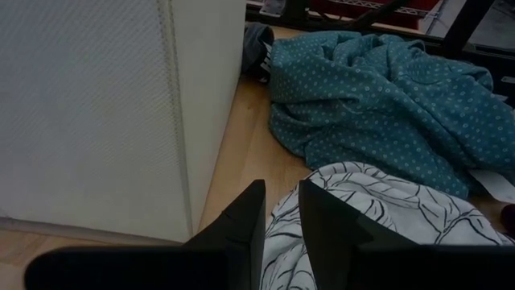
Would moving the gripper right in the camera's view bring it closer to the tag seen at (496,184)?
yes
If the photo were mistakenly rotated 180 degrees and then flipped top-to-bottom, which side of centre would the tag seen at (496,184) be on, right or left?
left
